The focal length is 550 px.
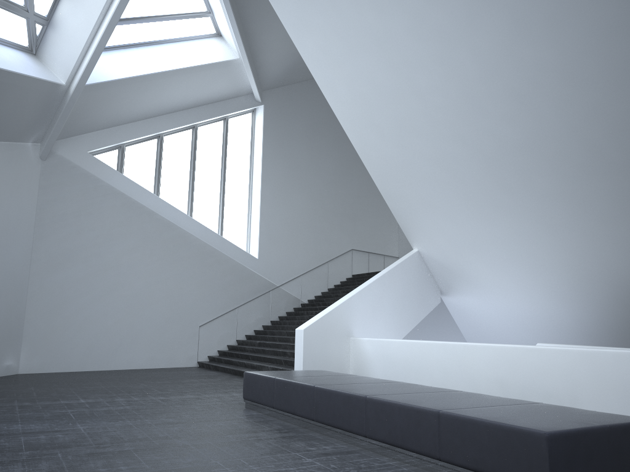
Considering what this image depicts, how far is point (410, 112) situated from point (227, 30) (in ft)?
24.4

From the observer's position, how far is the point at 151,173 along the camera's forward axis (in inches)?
692

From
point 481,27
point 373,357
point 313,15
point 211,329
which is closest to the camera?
point 481,27

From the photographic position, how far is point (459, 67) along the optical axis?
31.0 feet

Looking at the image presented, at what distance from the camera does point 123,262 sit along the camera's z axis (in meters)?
16.0

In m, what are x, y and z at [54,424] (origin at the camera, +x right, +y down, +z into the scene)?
(-3.33, 2.42, 6.98)

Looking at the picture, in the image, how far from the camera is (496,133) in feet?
33.0

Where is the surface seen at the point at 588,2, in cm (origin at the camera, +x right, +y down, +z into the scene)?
(347, -297, 693)

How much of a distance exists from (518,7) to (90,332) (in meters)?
13.1

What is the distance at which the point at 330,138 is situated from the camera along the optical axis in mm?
23155

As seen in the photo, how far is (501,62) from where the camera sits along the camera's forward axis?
8.68 metres

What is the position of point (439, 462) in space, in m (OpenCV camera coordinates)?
(1.13, 2.05, 4.94)

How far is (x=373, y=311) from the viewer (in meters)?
14.1

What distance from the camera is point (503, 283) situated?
564 inches

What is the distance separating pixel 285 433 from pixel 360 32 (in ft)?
24.9

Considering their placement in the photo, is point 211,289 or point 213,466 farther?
point 211,289

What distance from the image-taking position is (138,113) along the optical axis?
53.8 feet

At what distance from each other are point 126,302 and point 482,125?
11093 millimetres

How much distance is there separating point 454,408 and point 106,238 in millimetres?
12869

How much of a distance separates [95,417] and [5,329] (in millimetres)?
7043

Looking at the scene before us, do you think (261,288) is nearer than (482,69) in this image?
No

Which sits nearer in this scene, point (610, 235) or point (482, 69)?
point (482, 69)

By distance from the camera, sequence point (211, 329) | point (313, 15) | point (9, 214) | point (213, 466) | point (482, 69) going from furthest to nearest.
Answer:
point (211, 329) → point (9, 214) → point (313, 15) → point (482, 69) → point (213, 466)
